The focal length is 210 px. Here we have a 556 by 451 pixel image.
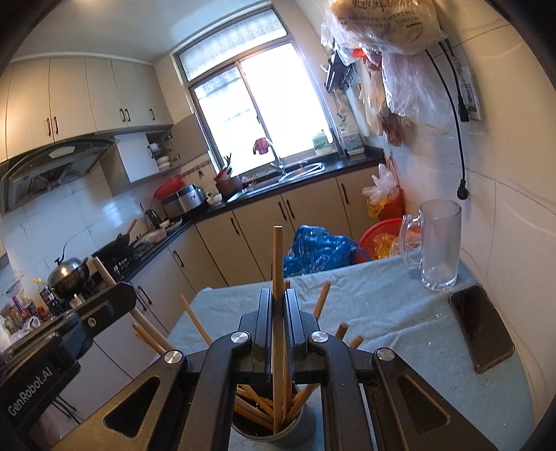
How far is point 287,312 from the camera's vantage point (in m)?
0.10

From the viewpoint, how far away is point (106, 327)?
8.6cm

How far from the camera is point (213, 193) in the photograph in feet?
6.08

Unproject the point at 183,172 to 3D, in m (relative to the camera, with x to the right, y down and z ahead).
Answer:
(-0.916, -0.680, 1.944)

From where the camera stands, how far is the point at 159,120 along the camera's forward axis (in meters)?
1.54

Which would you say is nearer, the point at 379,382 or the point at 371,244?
the point at 379,382

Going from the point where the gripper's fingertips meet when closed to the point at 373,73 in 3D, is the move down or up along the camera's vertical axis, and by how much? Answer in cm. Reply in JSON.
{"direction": "up", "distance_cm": 63.0}

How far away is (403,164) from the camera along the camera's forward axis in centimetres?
82.6

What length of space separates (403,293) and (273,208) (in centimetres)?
113.4

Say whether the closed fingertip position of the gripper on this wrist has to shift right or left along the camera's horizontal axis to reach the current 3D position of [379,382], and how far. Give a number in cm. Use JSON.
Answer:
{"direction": "right", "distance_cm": 3.5}

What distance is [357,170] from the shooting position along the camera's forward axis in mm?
1187

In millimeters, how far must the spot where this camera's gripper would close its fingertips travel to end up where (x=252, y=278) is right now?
1619

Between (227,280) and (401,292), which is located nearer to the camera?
(401,292)

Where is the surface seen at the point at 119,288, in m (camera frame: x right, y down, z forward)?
(-0.095, 0.030, 0.103)

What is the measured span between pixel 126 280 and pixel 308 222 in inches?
45.56

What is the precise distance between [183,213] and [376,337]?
5.022 feet

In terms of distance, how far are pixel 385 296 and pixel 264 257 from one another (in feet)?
4.15

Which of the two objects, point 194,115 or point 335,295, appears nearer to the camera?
point 335,295

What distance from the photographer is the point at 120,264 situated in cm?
106.4

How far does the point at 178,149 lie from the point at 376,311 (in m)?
2.15

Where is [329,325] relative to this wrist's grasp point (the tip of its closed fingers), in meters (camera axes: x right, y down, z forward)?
(0.098, 0.117, 0.222)

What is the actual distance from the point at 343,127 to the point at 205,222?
1286mm

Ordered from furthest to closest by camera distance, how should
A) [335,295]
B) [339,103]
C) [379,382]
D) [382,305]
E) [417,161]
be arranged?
1. [339,103]
2. [417,161]
3. [335,295]
4. [382,305]
5. [379,382]

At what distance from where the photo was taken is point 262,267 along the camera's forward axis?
1635 mm

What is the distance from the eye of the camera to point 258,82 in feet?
5.09

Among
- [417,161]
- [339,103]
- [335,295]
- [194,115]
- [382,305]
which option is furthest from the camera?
[194,115]

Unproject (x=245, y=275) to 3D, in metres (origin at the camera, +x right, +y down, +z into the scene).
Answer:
(-0.235, 0.288, 1.711)
